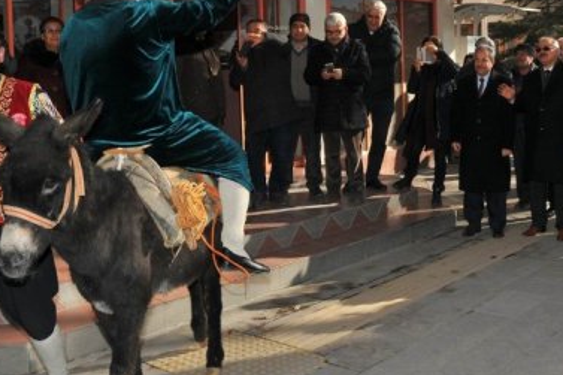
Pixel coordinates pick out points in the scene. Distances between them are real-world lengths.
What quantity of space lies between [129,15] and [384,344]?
291 centimetres

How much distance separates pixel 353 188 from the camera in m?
8.69

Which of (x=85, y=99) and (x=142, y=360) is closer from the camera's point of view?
(x=85, y=99)

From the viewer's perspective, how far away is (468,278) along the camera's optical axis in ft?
23.0

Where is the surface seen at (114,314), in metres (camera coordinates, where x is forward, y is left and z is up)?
(3.78, 0.75, -0.57)

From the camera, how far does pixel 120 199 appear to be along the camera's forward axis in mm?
3740

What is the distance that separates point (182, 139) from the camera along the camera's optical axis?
4090mm

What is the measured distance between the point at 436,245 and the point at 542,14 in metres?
13.8

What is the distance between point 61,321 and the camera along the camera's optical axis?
5.70m

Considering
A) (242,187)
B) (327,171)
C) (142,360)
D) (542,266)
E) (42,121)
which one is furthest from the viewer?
(327,171)

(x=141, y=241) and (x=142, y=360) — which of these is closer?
(x=141, y=241)

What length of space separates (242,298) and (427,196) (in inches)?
165

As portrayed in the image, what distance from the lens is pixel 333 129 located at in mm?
8606

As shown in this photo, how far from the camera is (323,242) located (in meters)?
7.82

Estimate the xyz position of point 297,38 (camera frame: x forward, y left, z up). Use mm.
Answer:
(9024, -183, 1670)

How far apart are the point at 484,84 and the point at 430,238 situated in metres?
1.76

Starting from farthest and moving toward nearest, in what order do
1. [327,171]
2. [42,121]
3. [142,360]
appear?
[327,171] → [142,360] → [42,121]

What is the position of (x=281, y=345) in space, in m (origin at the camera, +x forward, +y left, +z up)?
(5.53, -0.01, -1.06)

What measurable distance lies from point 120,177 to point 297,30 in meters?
5.55

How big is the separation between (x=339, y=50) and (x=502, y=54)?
12759mm

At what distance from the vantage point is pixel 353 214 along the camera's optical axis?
8.46 metres

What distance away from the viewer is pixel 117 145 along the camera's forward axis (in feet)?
12.7

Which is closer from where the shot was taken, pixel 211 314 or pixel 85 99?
pixel 85 99
